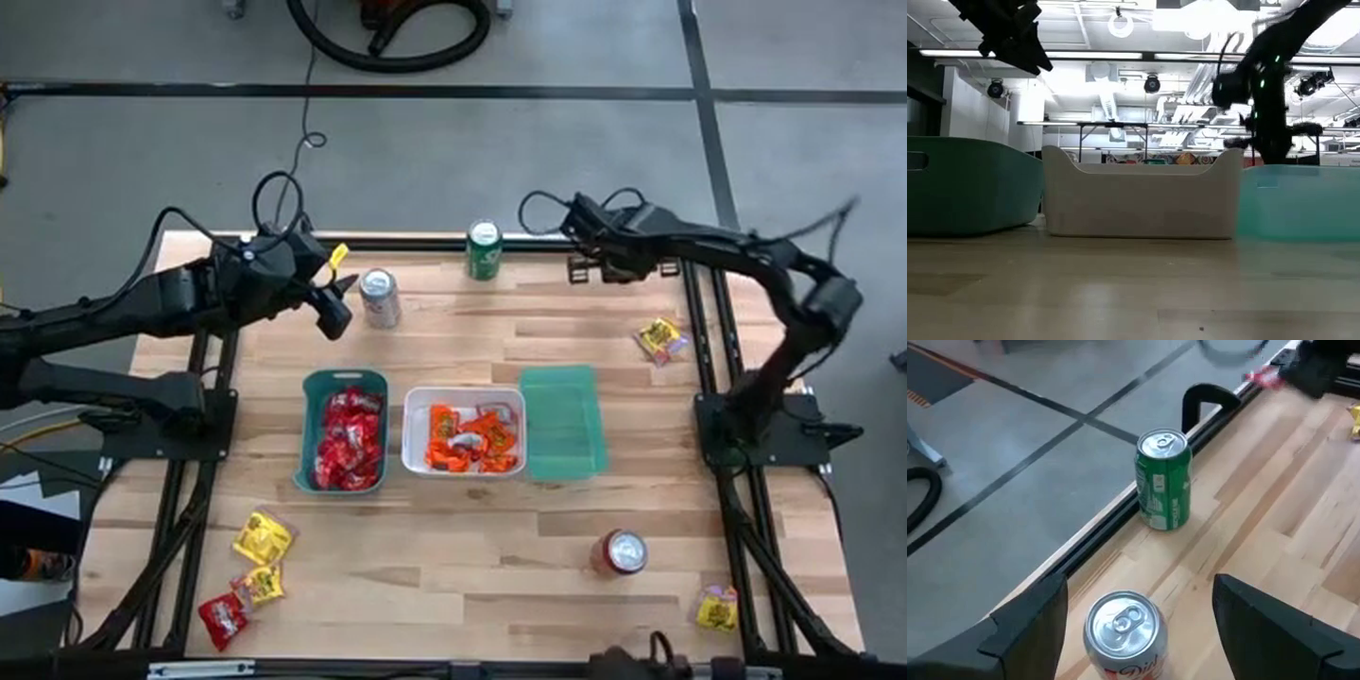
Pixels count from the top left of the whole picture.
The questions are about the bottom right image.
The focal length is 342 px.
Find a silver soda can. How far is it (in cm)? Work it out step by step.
Location: (1126, 646)
Opposite edges: (1085, 651), (1166, 646)
Size in the image = √((1166 - 1085)² + (651 - 646)²) = 81 px
Actual size ≈ 5.9 cm
Depth = focal length · actual size / size in the image = 342 · 5.9 / 81 = 24.9 cm
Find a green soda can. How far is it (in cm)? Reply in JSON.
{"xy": [1164, 481], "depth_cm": 37.5}
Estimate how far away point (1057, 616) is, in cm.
9.1
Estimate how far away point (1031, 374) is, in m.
2.767
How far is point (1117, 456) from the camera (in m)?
1.934
